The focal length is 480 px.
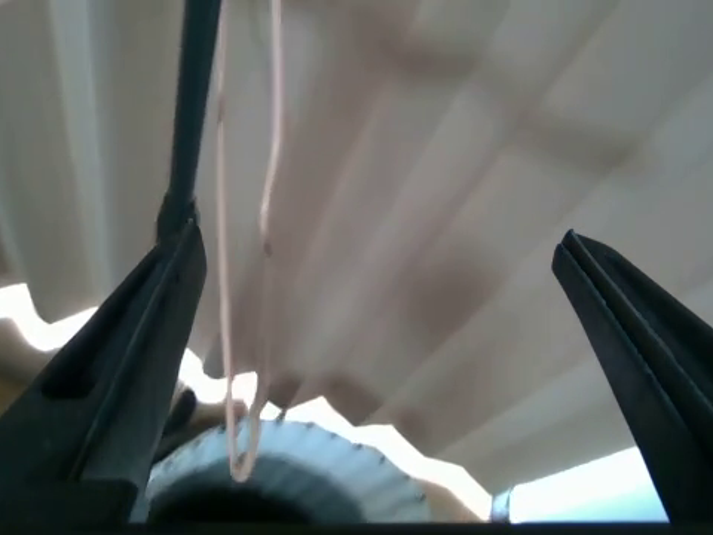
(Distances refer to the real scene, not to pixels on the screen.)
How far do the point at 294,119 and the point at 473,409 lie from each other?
0.668 meters

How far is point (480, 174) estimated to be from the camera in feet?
1.885

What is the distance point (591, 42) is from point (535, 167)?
0.464 ft

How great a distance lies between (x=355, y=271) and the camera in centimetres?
77.0

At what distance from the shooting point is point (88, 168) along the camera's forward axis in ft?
2.132

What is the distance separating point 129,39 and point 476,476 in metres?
1.088

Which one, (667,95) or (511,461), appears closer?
(667,95)

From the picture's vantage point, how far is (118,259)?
818 mm

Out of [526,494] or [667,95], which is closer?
[667,95]

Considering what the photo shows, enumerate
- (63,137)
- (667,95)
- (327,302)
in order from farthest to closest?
(327,302)
(63,137)
(667,95)

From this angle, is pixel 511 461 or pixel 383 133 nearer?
pixel 383 133

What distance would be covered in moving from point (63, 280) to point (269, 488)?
1.776ft

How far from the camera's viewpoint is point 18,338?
96.2cm

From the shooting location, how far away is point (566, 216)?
585 mm

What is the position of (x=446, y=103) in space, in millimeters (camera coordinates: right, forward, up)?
(95, 516, 175)

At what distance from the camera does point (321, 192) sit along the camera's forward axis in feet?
2.105

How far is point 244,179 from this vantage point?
2.126ft

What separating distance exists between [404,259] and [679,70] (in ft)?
1.292

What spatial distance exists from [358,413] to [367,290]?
0.423m

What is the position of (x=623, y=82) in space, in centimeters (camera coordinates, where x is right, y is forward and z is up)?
(25.6, 46.6, 17.8)

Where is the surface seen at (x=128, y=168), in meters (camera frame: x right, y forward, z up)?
(-0.310, 0.645, 0.134)

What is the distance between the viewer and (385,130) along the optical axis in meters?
0.551

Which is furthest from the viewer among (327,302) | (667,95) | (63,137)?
(327,302)
